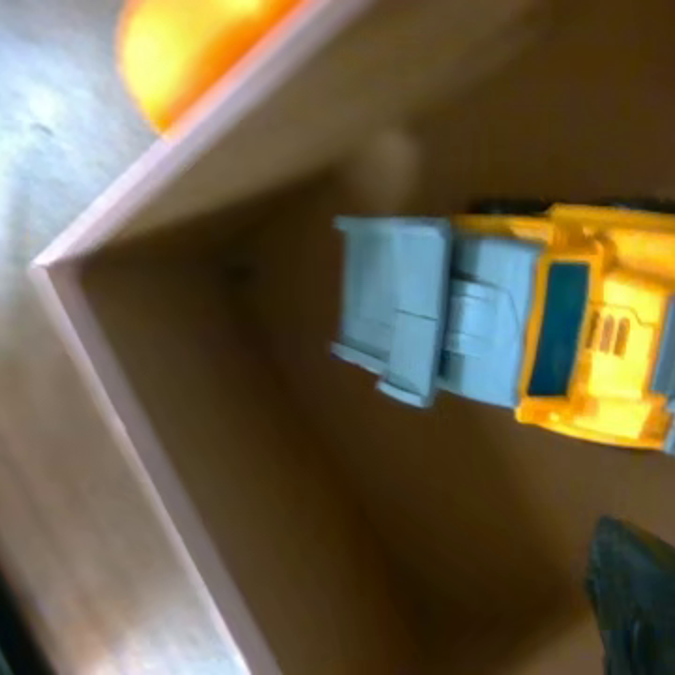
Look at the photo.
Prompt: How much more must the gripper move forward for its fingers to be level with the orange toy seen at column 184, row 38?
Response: 14.6 cm along the approach axis.

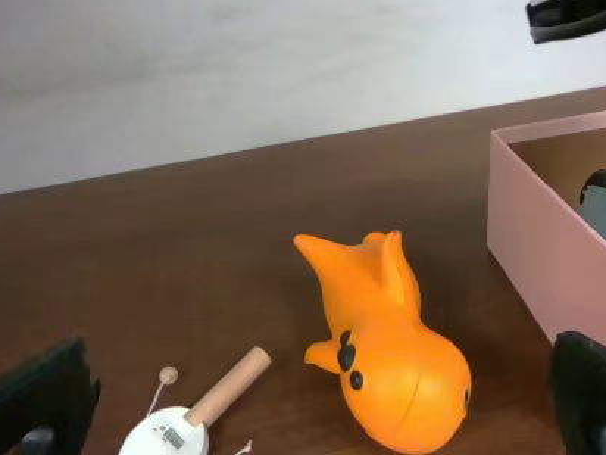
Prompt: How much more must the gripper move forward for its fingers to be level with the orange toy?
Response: 9.4 cm along the approach axis.

